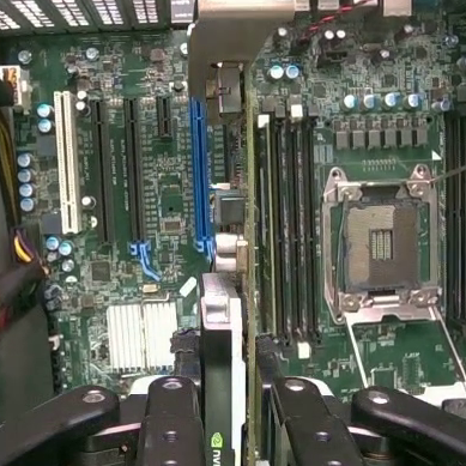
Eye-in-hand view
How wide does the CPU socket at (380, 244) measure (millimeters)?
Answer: 78 millimeters
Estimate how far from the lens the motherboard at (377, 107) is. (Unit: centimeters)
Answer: 30.1 centimeters
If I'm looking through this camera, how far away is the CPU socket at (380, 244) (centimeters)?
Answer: 30.6 centimeters
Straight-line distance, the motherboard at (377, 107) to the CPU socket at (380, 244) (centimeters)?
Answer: 8.9 centimeters
